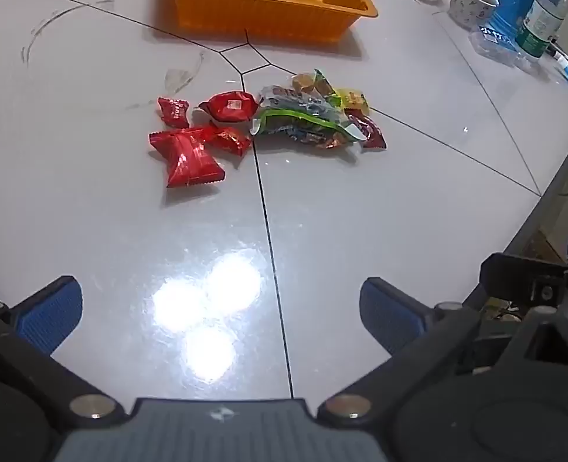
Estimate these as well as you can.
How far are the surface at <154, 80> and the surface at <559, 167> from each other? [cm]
57.7
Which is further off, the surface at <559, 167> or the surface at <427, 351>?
surface at <559, 167>
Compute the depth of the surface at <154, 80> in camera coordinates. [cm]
43.6
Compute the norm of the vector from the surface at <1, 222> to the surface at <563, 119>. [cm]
82.3
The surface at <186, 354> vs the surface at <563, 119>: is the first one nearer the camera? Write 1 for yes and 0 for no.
1
